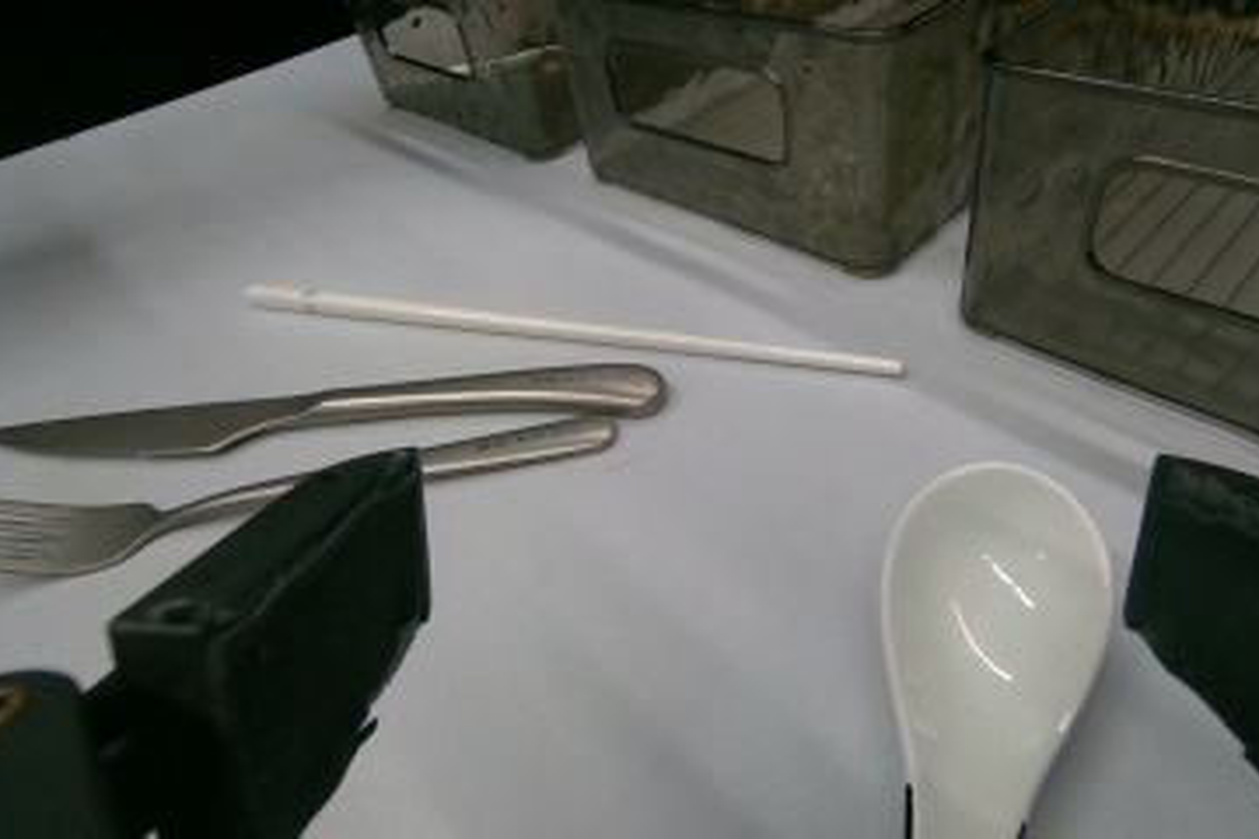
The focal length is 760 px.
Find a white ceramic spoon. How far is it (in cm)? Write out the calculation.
Location: (994, 592)
Edges: (886, 651), (1103, 651)
Span in pixels = 1103 - 886 = 217 px
True span: about 3.8 cm
Depth = focal length * true span / span in pixels = 760 * 3.8 / 217 = 13.3 cm
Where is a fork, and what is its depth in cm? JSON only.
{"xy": [22, 536], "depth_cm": 21.1}
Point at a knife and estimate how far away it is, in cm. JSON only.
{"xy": [589, 389], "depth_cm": 22.1}
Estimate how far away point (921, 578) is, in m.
0.15
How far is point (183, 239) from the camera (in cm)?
34.5
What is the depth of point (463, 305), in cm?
27.2
